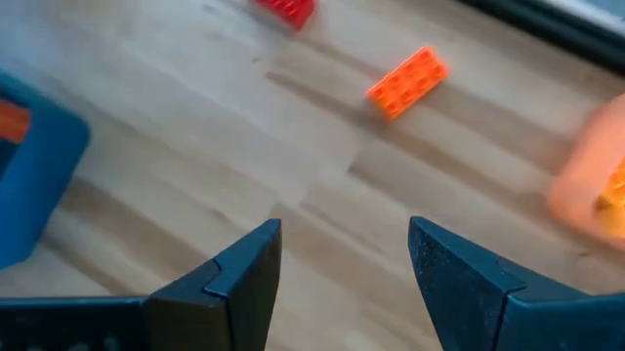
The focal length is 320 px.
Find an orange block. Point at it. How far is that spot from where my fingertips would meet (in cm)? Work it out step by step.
Where the fingertips would meet: at (349, 229), depth ≈ 10.9 cm
Orange block: at (415, 77), depth ≈ 27.0 cm
Forward = object depth − fingertip depth = 27.0 − 10.9 = 16.1 cm
Right of the fingertips ≈ 7.2 cm
Down from the fingertips ≈ -10.3 cm
Distance = √(forward² + right² + down²) = √(16.1² + 7.2² + (-10.3)²) = 20.4 cm
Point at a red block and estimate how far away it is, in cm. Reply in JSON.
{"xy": [291, 14], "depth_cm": 28.7}
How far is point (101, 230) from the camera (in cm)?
32.5
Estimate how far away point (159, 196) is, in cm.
31.8
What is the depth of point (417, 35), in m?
0.295
